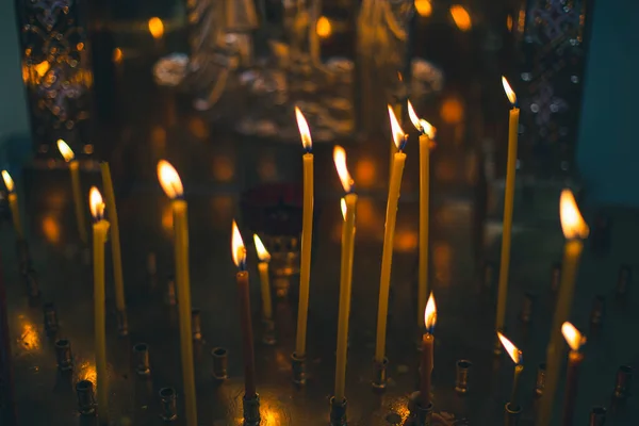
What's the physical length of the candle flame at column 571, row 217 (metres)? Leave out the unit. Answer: 0.028
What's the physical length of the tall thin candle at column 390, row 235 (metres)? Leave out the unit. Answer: 0.176
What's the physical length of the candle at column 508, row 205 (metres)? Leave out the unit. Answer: 0.179
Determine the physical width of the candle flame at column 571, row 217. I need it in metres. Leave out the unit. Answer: 0.011
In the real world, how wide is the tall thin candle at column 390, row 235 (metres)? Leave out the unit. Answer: 0.007
